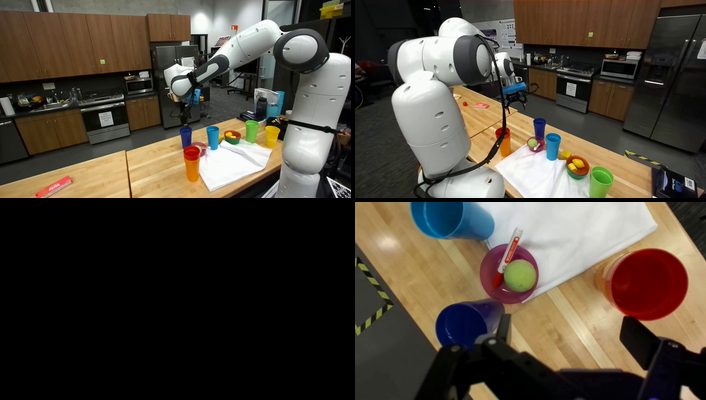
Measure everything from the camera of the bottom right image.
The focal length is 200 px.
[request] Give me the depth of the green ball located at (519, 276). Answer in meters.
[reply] 0.375 m
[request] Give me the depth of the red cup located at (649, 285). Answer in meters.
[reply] 0.323 m
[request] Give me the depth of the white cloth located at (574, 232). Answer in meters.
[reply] 0.411 m
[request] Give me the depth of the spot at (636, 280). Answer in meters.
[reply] 0.373 m
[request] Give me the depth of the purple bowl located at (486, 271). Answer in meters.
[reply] 0.417 m
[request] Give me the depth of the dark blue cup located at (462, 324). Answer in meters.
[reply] 0.357 m
